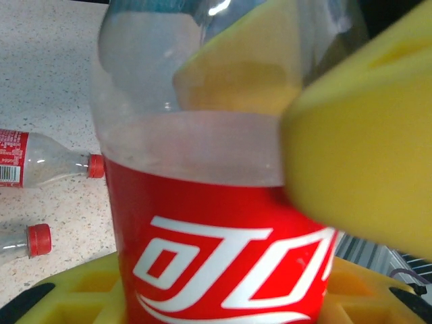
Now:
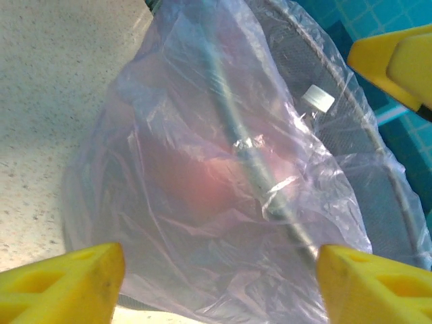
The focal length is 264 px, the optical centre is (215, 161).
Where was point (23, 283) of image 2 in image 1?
on the gripper
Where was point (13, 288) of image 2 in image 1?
on the gripper
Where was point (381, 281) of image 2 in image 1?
on the gripper
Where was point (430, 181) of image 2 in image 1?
out of view
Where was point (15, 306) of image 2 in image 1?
on the gripper
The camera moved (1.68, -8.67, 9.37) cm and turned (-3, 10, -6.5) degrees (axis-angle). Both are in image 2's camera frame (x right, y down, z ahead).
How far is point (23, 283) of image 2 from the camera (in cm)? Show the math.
Match in image 1: it moves with the camera, so can't triangulate
Estimated depth ≈ 6.6 cm
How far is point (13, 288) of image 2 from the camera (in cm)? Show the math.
Match in image 1: it moves with the camera, so can't triangulate
Estimated depth ≈ 6.3 cm
